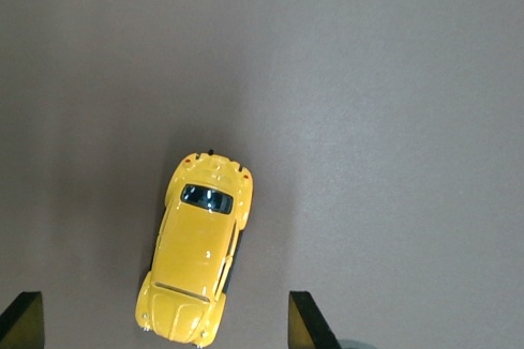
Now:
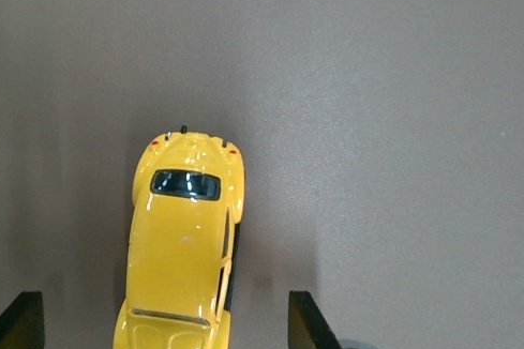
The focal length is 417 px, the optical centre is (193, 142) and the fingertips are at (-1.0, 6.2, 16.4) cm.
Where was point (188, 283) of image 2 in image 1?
[197, 270]
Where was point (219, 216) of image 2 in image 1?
[228, 226]
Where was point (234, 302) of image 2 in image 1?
[230, 288]
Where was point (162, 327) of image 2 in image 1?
[175, 298]
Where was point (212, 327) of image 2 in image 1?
[211, 303]
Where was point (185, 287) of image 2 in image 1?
[195, 272]
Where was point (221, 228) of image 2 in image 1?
[228, 234]
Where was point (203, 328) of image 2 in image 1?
[204, 303]
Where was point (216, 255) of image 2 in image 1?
[222, 253]
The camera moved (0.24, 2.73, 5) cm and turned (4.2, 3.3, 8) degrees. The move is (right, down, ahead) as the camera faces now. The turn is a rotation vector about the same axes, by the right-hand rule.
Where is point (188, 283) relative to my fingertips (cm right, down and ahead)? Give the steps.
Same point in image 1: (197, 270)
Lens distortion: small
With the camera's turn undone = (197, 270) rotated by (-4.2, -3.3, -8) degrees = (193, 304)
Disparity in y = 304 - 283 = 21 px
Pixels from centre = 304 - 142 = 162 px
Depth = (focal length * move down - pixels from centre * move ahead) / disparity = (417 * 2.73 - 162 * 5) / 21 = (1138.41 - 810) / 21 = 328.41 / 21 = 15.6 cm
Right of the camera = (x - centre x) * depth / focal length = (188 - 193) * 15.6 / 417 = -0.2 cm
Down from the camera = (y - centre y) * depth / focal length = (283 - 142) * 15.6 / 417 = 5.3 cm
Offset = (right, down, depth) - fingertips = (-0.2, 5.3, 15.6) - (-1.0, 6.2, 16.4) = (0.8, -0.9, -0.8) cm
Between the fingers? yes
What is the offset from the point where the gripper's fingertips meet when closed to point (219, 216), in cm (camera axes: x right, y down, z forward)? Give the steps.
Same point in image 1: (228, 226)
Lens distortion: small
With the camera's turn undone = (228, 226) rotated by (-4.2, -3.3, -8) degrees = (218, 254)
Disparity in y = 254 - 216 = 38 px
Pixels from centre = 254 - 142 = 112 px
Depth = (focal length * move down - pixels from centre * move ahead) / disparity = (417 * 2.73 - 112 * 5) / 38 = (1138.41 - 560) / 38 = 578.41 / 38 = 15.2 cm
Right of the camera = (x - centre x) * depth / focal length = (219 - 193) * 15.2 / 417 = 0.9 cm
Down from the camera = (y - centre y) * depth / focal length = (216 - 142) * 15.2 / 417 = 2.7 cm
Offset = (right, down, depth) - fingertips = (0.9, 2.7, 15.2) - (-1.0, 6.2, 16.4) = (1.9, -3.5, -1.2) cm
Between the fingers? no
